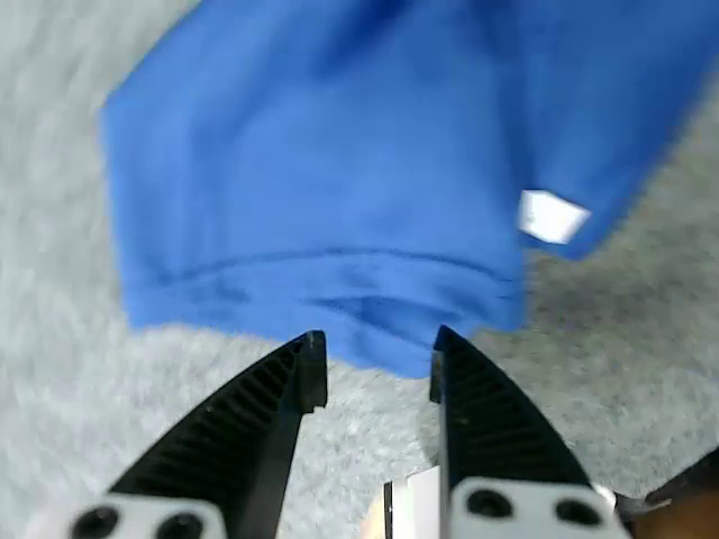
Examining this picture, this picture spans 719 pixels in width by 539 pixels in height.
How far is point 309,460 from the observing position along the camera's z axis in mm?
242

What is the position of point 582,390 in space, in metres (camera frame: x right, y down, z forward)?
(0.102, 0.055, 0.222)

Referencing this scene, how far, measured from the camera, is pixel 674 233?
0.655 feet

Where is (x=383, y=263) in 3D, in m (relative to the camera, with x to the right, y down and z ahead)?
(0.015, 0.000, 0.205)

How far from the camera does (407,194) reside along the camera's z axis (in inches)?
7.69

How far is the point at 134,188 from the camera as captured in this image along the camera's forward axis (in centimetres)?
19.8

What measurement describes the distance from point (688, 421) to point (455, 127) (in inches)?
6.61

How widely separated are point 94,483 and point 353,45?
0.778ft

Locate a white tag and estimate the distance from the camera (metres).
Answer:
(551, 216), 0.197 metres

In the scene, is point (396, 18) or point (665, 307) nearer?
point (396, 18)

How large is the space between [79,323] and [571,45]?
22.1 cm

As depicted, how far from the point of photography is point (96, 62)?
18.1 cm

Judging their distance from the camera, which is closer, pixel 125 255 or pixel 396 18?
pixel 396 18

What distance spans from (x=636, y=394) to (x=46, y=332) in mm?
257

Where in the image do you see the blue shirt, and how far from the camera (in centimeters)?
(327,202), 19.8 centimeters

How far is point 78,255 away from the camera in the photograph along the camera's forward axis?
0.685 ft

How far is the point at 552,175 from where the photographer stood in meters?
0.19

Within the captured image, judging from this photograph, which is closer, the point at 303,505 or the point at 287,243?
the point at 287,243

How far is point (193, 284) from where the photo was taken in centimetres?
21.3
